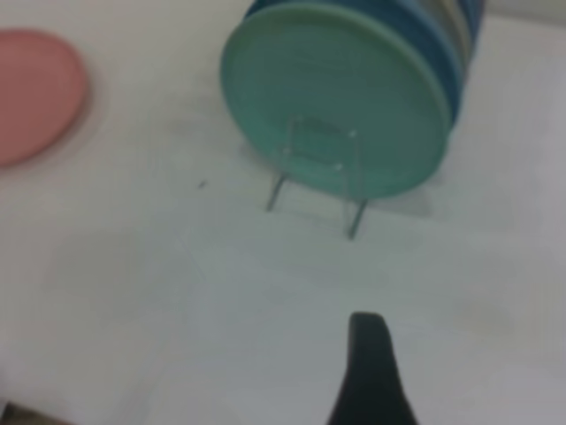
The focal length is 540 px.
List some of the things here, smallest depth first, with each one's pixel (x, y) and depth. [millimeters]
- blue plate: [388, 12]; 381 mm
- green plate: [439, 12]; 410 mm
- green plate: [456, 15]; 429 mm
- green plate: [333, 97]; 452 mm
- pink plate: [44, 84]; 612 mm

